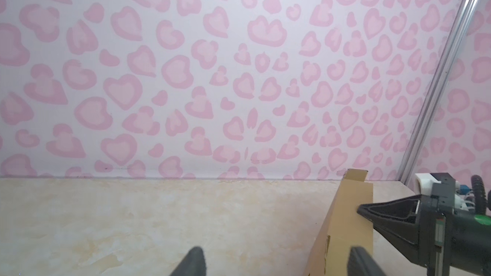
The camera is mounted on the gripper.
- the tall cardboard at [353, 201] depth along approach from the gripper tips: 0.198 m
- lateral correction for the tall cardboard at [353, 201]: right
